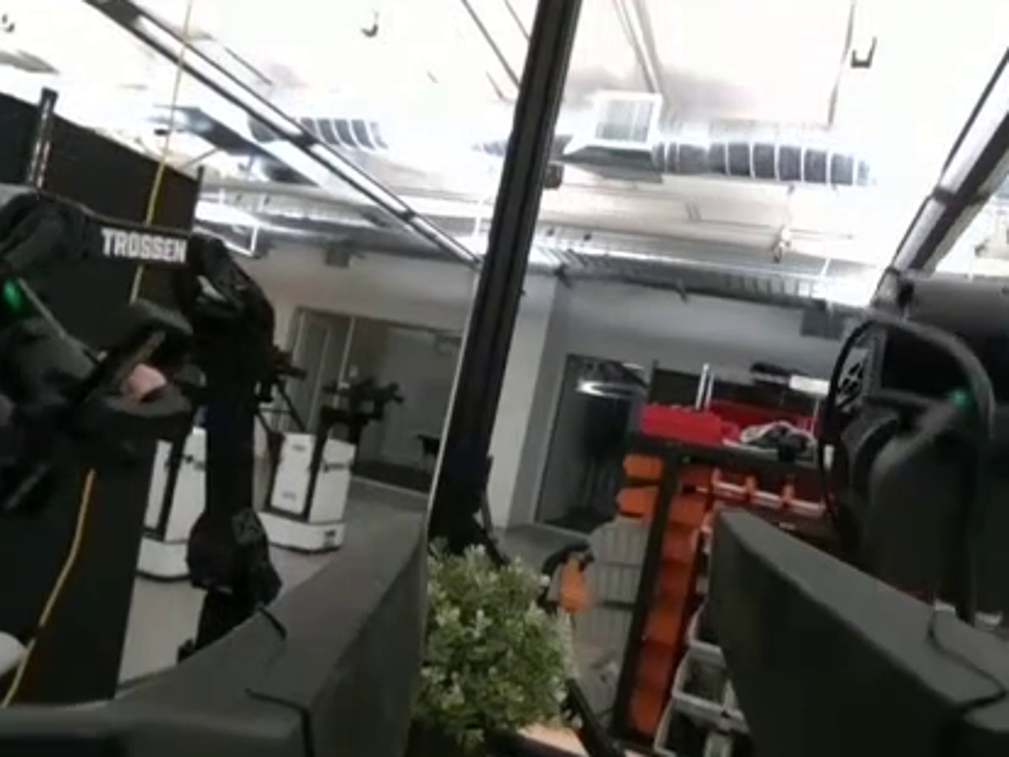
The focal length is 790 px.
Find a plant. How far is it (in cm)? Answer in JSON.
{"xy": [499, 645], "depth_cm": 59.2}
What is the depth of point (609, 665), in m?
2.735
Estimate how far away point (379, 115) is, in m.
4.442
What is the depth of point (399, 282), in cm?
543.0
